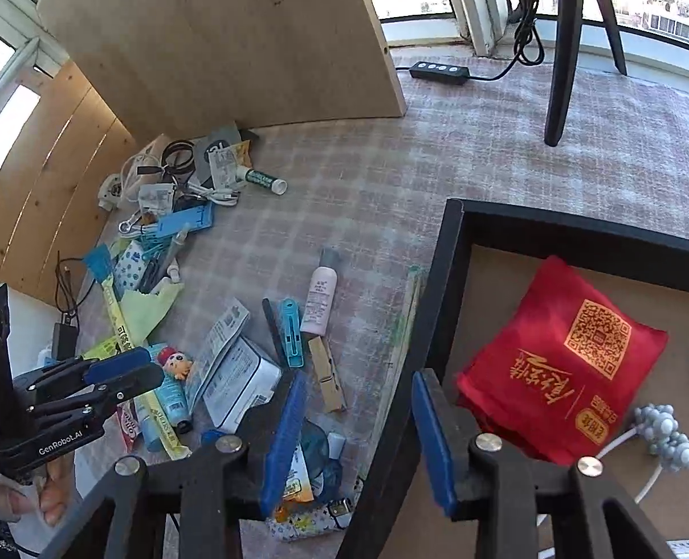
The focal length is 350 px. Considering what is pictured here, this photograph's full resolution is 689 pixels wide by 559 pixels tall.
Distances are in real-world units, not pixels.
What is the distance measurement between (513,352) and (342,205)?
0.201m

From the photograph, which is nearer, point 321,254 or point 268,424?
point 268,424

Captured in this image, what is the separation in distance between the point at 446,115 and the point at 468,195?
0.321 feet

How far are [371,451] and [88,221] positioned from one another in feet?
2.093

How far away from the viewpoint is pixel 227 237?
37.0cm

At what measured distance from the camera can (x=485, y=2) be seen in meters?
0.254

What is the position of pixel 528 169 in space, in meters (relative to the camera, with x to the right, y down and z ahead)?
(0.148, -0.090, 0.249)

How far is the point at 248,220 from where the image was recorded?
0.364 meters

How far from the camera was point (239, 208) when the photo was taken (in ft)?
1.245

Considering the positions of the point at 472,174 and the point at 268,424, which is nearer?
the point at 268,424

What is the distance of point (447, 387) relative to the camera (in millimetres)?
221

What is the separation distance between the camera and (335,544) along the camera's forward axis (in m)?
0.211

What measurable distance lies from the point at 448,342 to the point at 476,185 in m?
0.130

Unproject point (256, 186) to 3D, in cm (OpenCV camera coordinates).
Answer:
(-10.0, -10.4, 37.9)

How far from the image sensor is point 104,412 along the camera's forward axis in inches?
6.75

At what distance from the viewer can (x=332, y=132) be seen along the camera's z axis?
1.172ft

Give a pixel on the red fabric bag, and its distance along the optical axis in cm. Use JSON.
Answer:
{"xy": [562, 357], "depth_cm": 15.4}

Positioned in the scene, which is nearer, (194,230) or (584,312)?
(584,312)
